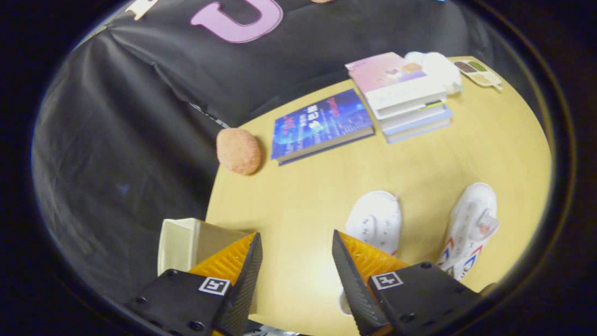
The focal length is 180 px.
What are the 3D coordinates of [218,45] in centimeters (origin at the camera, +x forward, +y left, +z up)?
(47.0, 31.0, 54.6)

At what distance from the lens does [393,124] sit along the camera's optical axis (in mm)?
316

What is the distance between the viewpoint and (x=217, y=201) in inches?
22.03

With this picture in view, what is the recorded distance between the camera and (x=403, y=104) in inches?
10.85

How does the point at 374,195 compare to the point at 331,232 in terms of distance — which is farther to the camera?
the point at 331,232

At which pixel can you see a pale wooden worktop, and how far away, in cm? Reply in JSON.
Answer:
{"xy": [325, 194], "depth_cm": 37.1}

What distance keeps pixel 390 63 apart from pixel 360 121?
221 mm

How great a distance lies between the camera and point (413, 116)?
0.292 m

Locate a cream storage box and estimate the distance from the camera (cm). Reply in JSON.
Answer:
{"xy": [184, 241], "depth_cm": 37.6}

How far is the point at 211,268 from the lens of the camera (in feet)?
0.263

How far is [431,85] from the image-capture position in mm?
245

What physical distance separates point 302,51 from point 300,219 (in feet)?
2.108

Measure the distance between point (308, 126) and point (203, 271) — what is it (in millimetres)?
430

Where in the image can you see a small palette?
(479, 72)

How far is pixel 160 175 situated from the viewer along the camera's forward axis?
0.546 metres

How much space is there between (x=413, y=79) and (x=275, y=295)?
2.032ft

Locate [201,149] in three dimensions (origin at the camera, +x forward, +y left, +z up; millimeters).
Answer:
(747, 458, 101)

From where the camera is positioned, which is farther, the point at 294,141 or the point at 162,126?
the point at 162,126

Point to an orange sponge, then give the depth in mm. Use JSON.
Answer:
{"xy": [238, 152], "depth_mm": 478}

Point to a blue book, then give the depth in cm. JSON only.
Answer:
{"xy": [319, 124], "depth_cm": 43.2}

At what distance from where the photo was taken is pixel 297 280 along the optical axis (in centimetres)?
29.3

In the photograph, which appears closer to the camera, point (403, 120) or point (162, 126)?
point (403, 120)
